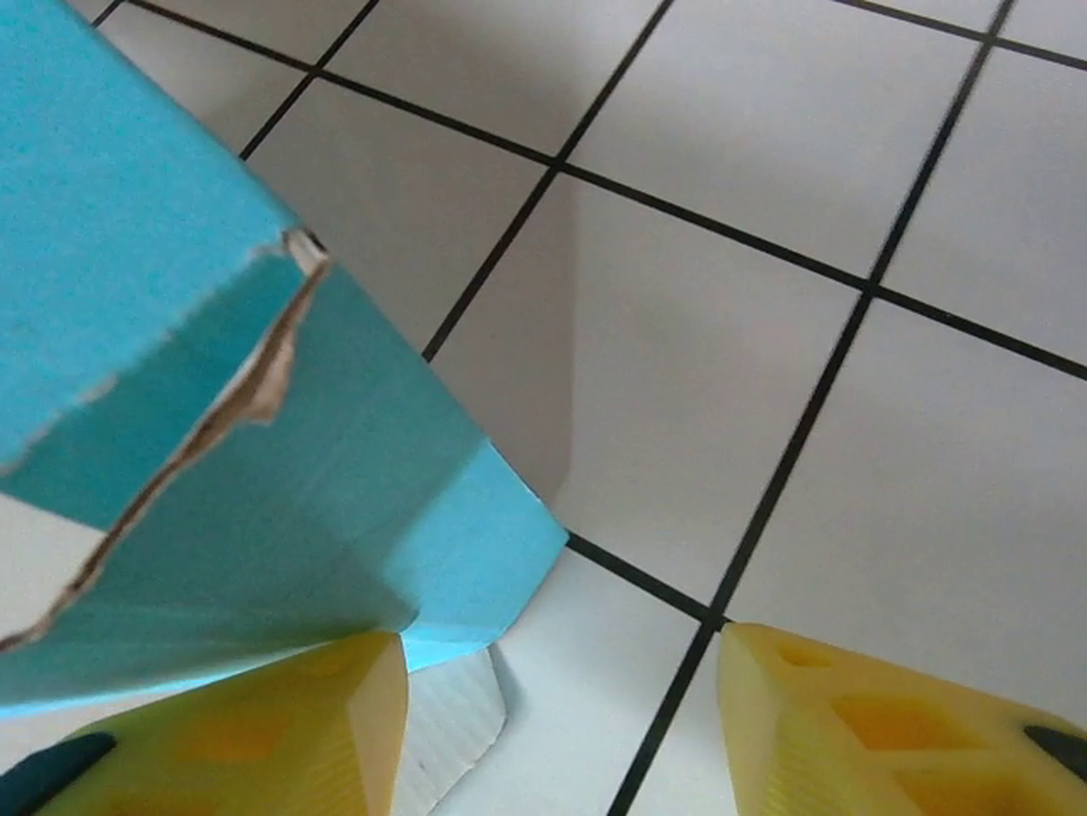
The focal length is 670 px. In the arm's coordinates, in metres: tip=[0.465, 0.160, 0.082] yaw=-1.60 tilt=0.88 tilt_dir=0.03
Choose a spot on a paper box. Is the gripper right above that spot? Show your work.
Paper box: at (349, 483)
Going straight down, the gripper lands at: (581, 682)
Offset right in the image ≈ -0.017 m
Offset up in the image ≈ 0.014 m
Image right, in the arm's axes = (cos(yaw), sin(yaw)) = (cos(-1.60), sin(-1.60)) = (-0.029, -1.000)
Image up, in the arm's axes = (-sin(yaw), cos(yaw)) = (1.000, -0.029)
Move = offset right · image right + offset up · image up = -0.017 · (-0.029, -1.000) + 0.014 · (1.000, -0.029) = (0.014, 0.017) m
Goal = tip + move = (0.465, 0.160) + (0.014, 0.017) = (0.479, 0.177) m
Distance to move = √(0.014² + 0.017²) = 0.022 m
Lined up (within 0.02 m)? 0.022 ≥ 0.02, so no
